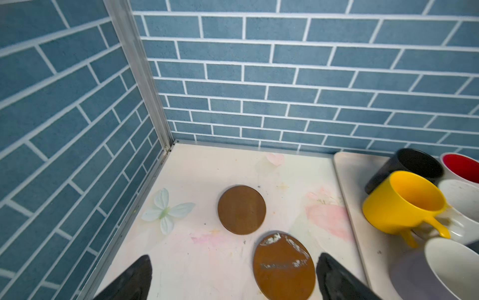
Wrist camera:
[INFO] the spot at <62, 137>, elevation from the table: 182 mm
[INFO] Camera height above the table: 356 mm
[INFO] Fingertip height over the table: 253 mm
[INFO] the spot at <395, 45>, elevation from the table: 255 mm
